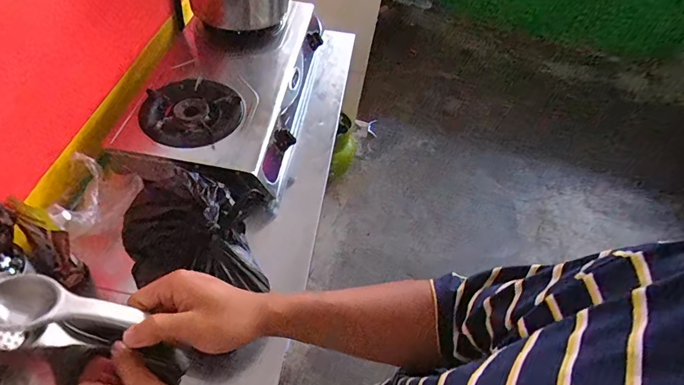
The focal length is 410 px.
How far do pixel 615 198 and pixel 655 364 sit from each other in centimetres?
219.9

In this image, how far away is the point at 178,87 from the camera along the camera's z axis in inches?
35.56

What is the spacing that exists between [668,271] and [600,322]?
0.05 metres

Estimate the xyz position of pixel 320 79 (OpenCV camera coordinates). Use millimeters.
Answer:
(-68, -326, 1178)

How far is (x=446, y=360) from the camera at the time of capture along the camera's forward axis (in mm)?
460

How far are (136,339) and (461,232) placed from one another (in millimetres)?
1849

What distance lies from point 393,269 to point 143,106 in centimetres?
127.1

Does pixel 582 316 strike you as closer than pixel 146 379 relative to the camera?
Yes

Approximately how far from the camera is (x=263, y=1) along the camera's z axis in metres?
1.05

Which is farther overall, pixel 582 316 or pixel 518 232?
pixel 518 232

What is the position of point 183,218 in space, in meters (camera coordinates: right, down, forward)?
(-0.271, 0.045, 0.665)

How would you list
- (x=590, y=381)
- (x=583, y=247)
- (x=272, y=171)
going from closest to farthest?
1. (x=590, y=381)
2. (x=272, y=171)
3. (x=583, y=247)

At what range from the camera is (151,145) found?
79.4cm

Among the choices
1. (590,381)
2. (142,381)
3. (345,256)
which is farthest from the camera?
(345,256)

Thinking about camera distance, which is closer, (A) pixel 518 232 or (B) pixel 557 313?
(B) pixel 557 313

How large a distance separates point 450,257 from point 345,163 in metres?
0.68

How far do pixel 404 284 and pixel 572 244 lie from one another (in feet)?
5.90

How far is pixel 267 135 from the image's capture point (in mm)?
862

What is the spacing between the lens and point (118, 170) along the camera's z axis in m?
0.83

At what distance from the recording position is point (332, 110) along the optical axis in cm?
110.1

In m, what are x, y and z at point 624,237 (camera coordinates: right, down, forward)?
(1.363, 0.220, 2.130)

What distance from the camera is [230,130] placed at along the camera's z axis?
2.915 ft

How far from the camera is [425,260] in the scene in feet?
6.21
